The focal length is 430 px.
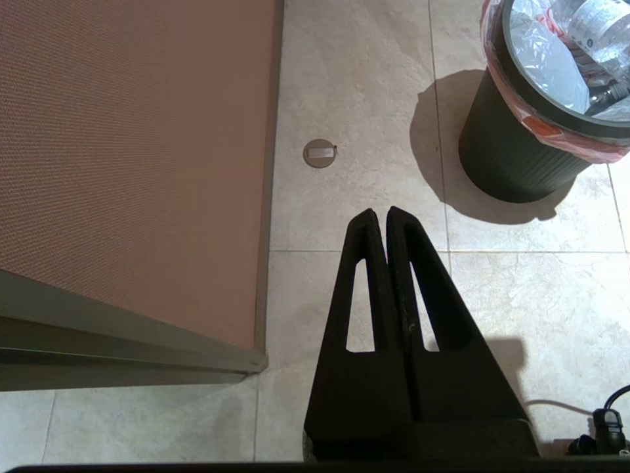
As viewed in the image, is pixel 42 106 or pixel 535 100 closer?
pixel 42 106

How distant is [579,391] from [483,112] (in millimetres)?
450

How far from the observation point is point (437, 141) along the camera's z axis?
0.803m

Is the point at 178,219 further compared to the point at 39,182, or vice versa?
the point at 178,219

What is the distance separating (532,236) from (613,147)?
24.6 centimetres

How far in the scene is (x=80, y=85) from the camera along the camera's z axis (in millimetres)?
241

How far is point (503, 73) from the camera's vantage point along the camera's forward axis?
1.620 ft

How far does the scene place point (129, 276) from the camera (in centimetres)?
28.8

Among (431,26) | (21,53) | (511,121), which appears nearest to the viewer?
(21,53)

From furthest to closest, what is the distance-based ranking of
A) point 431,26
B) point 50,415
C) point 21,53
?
point 431,26 > point 50,415 > point 21,53

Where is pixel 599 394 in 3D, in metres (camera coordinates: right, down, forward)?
(0.440, 0.245, 0.634)

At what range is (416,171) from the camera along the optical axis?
2.552 ft

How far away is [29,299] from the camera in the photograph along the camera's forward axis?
0.608 ft

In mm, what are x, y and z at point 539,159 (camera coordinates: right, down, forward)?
(314, -108, 583)

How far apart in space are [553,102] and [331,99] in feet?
1.522

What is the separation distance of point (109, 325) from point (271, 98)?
0.623 metres

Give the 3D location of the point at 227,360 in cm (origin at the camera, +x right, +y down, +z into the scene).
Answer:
(-9.1, 12.8, 45.2)

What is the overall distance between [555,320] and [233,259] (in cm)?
51.7

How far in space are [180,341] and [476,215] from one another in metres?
0.571

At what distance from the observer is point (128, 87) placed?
0.291 meters

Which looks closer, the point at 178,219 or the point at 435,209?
the point at 178,219

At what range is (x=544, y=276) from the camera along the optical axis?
0.690 m

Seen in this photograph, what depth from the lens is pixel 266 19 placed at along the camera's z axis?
741 millimetres
